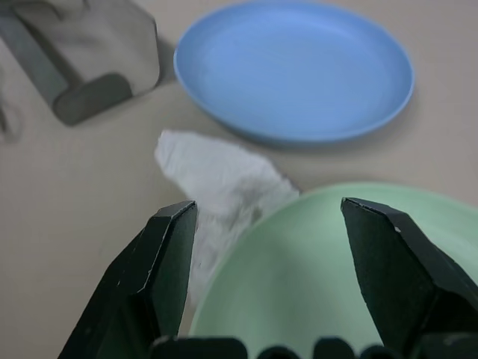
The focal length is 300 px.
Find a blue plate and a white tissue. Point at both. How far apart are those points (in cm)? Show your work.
Blue plate: at (287, 72), depth ≈ 25.6 cm
White tissue: at (236, 186), depth ≈ 16.0 cm
Difference in the image plane ≈ 10.7 cm
Depth difference = 25.6 - 16.0 = 9.6 cm
Distance = sqrt(difference in the image plane^2 + depth difference^2) = sqrt(10.7^2 + 9.6^2) = 14.4 cm
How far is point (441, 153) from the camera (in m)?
0.20
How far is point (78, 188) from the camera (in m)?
0.18
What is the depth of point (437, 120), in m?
0.22
